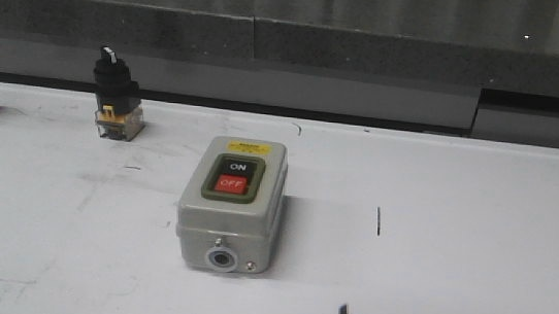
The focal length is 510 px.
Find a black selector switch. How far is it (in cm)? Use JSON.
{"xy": [117, 93], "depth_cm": 43.6}
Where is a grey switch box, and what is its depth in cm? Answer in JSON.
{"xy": [232, 203], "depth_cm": 31.4}
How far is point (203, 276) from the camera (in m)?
0.330
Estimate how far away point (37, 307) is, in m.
0.298
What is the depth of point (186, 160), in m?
0.444
